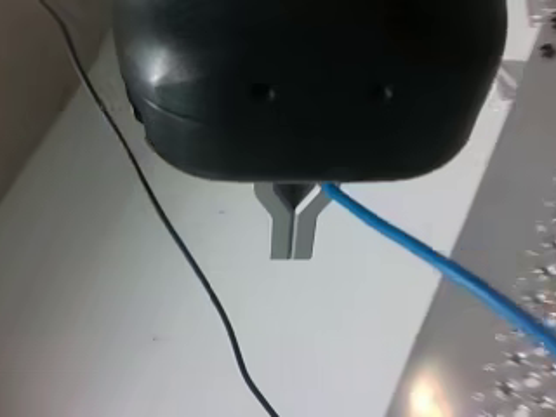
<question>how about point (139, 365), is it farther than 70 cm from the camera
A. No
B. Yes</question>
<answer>B</answer>
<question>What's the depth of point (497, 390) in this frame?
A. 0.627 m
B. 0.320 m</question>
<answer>B</answer>
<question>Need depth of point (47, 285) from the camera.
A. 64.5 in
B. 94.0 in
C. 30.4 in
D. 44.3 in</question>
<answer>A</answer>
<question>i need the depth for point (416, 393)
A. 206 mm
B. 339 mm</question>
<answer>B</answer>
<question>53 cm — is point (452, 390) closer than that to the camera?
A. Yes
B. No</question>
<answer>A</answer>
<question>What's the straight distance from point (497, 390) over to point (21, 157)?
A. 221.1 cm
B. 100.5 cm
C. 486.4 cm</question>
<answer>A</answer>
